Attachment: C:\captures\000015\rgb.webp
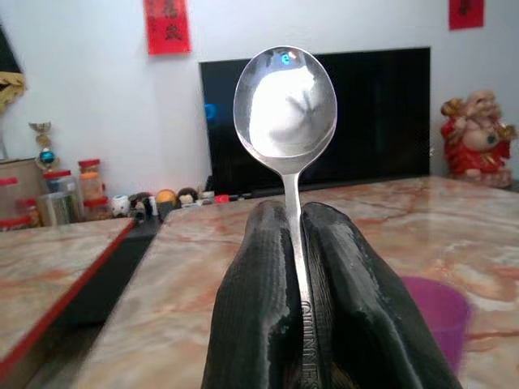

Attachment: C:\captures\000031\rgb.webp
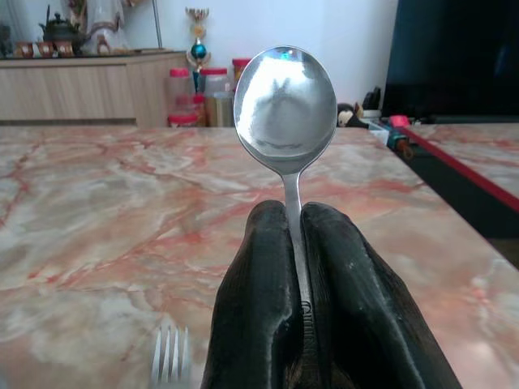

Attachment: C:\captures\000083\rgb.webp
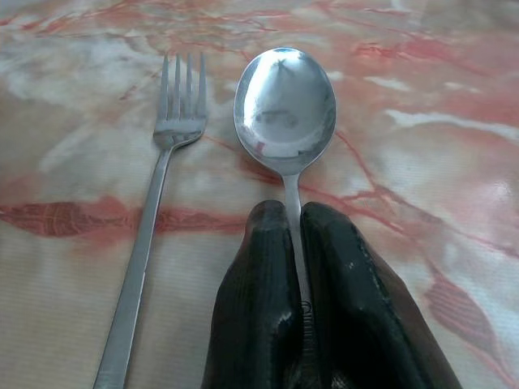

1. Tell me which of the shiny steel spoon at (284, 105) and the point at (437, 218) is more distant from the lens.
The shiny steel spoon at (284, 105), I'd say.
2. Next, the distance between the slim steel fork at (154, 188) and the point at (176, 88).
They're about 2.7 inches apart.
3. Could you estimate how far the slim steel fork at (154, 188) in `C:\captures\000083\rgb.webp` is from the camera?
Maybe 5.0 inches.
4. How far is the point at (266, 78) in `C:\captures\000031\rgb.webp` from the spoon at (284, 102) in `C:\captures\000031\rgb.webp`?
My estimate is 0.5 inches.
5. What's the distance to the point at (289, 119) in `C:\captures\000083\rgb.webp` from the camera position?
It's roughly 5.2 inches from the lens.
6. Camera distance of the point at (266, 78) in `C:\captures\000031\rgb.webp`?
It's 5.0 inches away.
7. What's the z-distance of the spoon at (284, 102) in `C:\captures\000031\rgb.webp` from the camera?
Roughly 5.0 inches.
